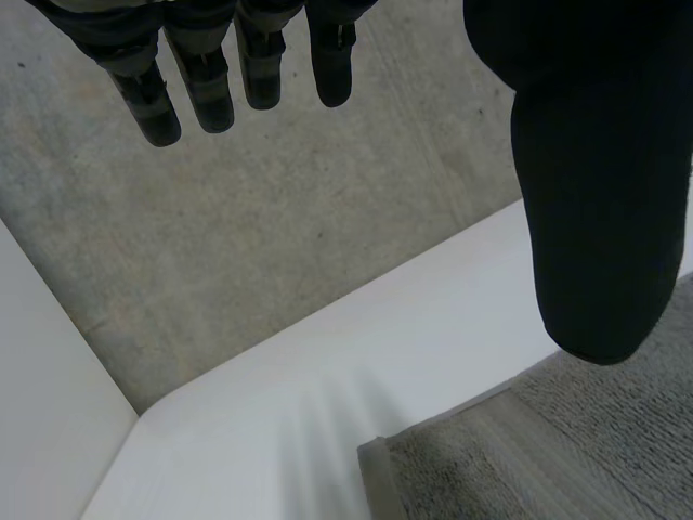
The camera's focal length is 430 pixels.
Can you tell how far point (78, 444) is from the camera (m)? 0.460 m
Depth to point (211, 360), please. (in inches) 24.8 in
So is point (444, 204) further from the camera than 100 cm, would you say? no
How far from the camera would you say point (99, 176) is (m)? 0.567 m
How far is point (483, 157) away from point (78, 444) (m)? 0.657 m
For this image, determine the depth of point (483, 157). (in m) 0.665 m
